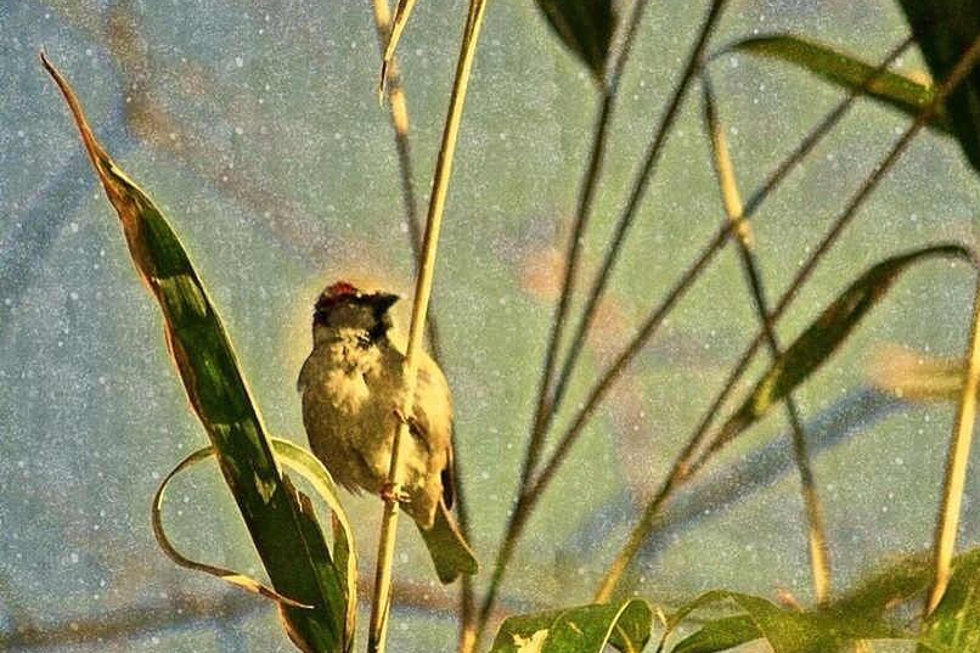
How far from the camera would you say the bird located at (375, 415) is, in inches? 43.9 inches.
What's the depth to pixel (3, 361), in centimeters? 115.5 centimeters.
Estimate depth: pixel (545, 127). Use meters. 1.172 meters.
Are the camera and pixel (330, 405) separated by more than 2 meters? No.
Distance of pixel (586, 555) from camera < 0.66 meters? No.
